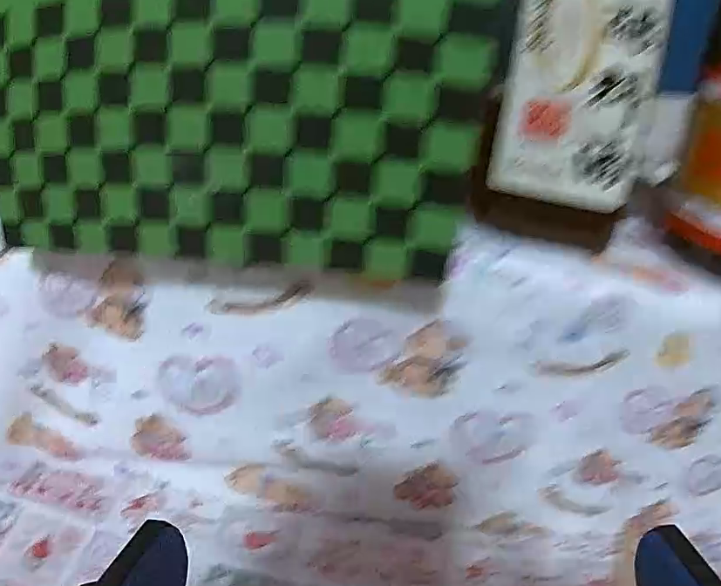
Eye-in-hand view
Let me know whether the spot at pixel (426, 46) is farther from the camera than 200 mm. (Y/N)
N

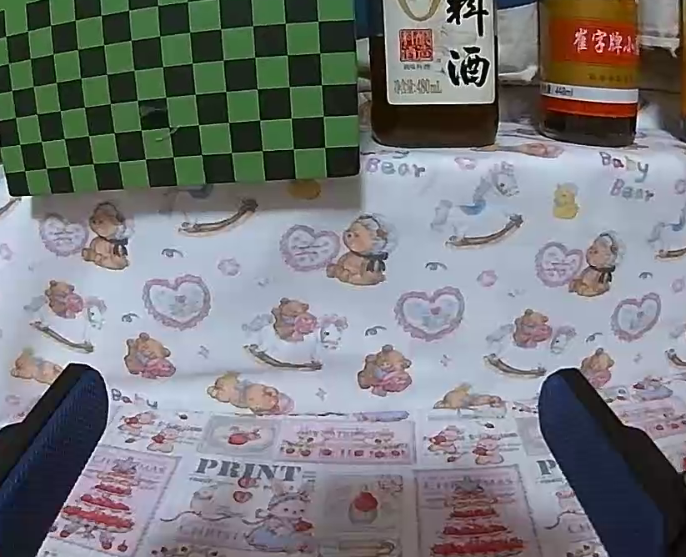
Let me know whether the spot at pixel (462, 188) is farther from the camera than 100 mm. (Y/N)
Y

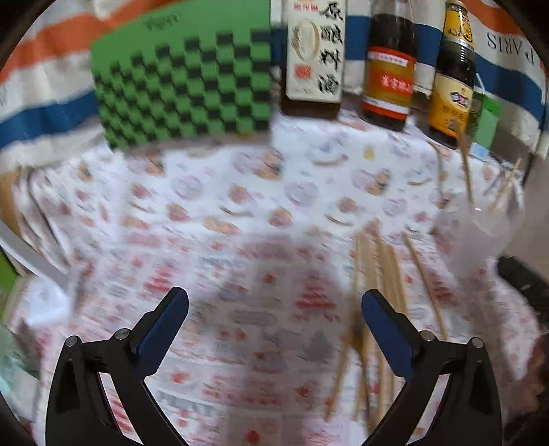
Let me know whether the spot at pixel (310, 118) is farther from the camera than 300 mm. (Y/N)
N

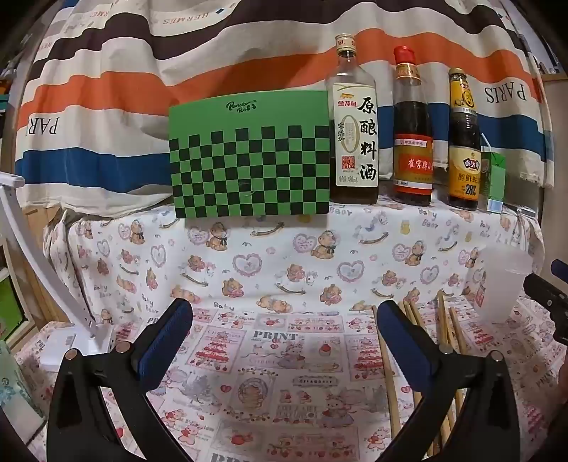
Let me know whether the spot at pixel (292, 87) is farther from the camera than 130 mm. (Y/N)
Y

